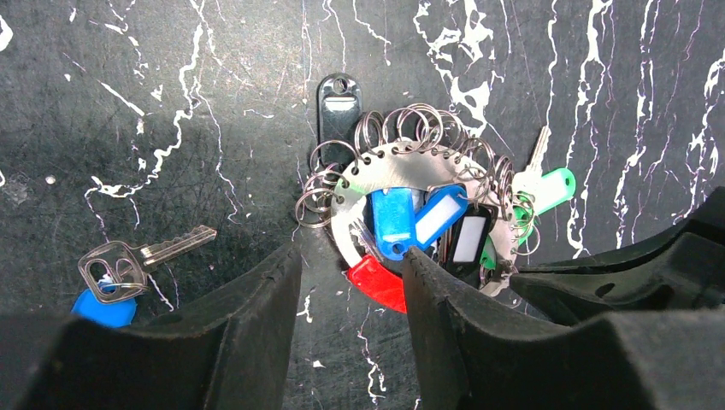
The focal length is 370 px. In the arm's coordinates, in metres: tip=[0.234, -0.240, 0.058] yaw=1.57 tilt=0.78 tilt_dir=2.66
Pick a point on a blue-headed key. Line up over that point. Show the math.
Blue-headed key: at (111, 269)
Going straight down, the gripper lands at: (315, 228)
Gap right in the picture ~ -0.090 m
Gap up in the picture ~ -0.009 m
Picture right, in the arm's axes = (cos(yaw), sin(yaw)) = (cos(1.57), sin(1.57)) = (0.001, 1.000)
Picture up, in the arm's axes = (-sin(yaw), cos(yaw)) = (-1.000, 0.001)
Move = gap right * picture right + gap up * picture up = -0.090 * (0.001, 1.000) + (-0.009) * (-1.000, 0.001) = (0.009, -0.090) m
Goal = tip + move = (0.234, -0.240) + (0.009, -0.090) = (0.243, -0.330) m
Distance to move = sqrt(0.009**2 + (-0.090)**2) = 0.090 m
Lined up already (within 0.02 m)? 0.090 >= 0.02, so no
